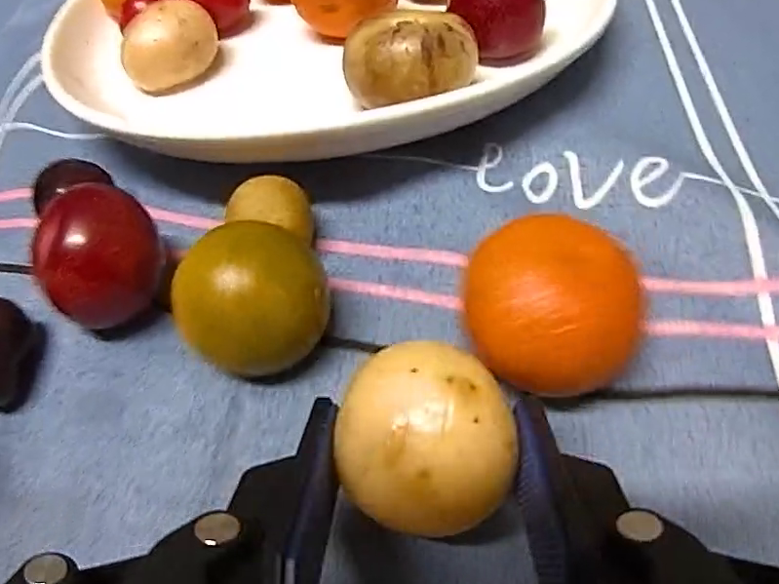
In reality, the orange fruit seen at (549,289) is 4.0 centimetres wide.
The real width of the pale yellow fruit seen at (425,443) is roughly 3.3 centimetres.
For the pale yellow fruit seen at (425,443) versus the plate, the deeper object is the plate.
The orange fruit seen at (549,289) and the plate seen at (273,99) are 14.2 centimetres apart.
